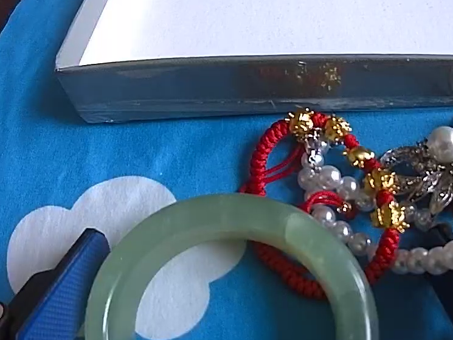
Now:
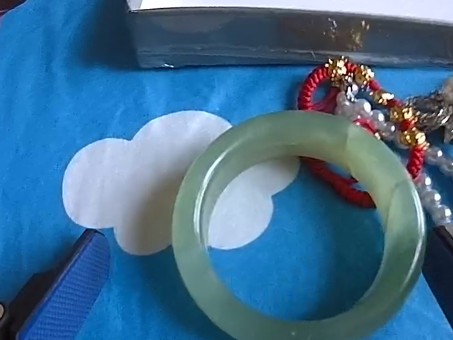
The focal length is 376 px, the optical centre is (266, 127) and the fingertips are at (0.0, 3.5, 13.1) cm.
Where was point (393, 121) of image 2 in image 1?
[368, 190]
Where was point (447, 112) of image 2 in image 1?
[434, 176]
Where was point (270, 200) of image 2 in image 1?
[206, 289]
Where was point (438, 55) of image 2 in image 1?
[437, 91]
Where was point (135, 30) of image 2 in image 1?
[68, 88]
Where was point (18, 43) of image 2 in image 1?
out of view
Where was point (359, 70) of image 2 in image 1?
[330, 124]
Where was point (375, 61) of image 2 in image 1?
[354, 106]
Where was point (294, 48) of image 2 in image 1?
[250, 98]
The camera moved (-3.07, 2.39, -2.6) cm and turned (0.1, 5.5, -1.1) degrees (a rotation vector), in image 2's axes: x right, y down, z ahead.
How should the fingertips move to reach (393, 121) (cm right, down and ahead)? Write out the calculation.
Match in image 1: (368, 190)
Lens distortion: small
Corrected for the turn = (368, 190) rotated by (-0.1, -5.5, 1.1) degrees = (329, 191)
Parallax in y = 191 − 121 = 70 px
Pixels from centre = 191 − 127 = 64 px
Depth = (focal length × move down − pixels from centre × move ahead) ÷ parallax = (376 × 2.39 − 64 × (-2.6)) ÷ 70 = (898.64 − (-166.4)) ÷ 70 = 1065.04 ÷ 70 = 15.2 cm
Right of the camera ≈ 5.3 cm
Down from the camera ≈ -0.3 cm
From the fingertips = (right, down, depth) − fingertips = (5.3, -0.3, 15.2) − (0.0, 3.5, 13.1) = (5.3, -3.8, 2.1) cm
Between the fingers? no
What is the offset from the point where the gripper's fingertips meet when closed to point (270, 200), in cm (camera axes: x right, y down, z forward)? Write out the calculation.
Match in image 1: (206, 289)
Lens distortion: noticeable, but triangulation still works here
Corrected for the turn = (206, 289) rotated by (-0.1, -5.5, 1.1) degrees = (165, 292)
Parallax in x = 165 − 270 = -105 px
Pixels from centre = 165 − 266 = -101 px
Depth = (focal length × move right − pixels from centre × move ahead) ÷ parallax = (376 × (-3.07) − (-101) × (-2.6)) ÷ (-105) = (-1154.32 − 262.6) ÷ (-105) = -1416.92 ÷ (-105) = 13.5 cm
Right of the camera = (x − centre x) × depth ÷ focal length = (270 − 266) × 13.5 ÷ 376 = 0.1 cm
Down from the camera = (y − centre y) × depth ÷ focal length = (200 − 127) × 13.5 ÷ 376 = 2.6 cm
From the fingertips = (right, down, depth) − fingertips = (0.1, 2.6, 13.5) − (0.0, 3.5, 13.1) = (0.1, -0.9, 0.4) cm
Between the fingers? maybe
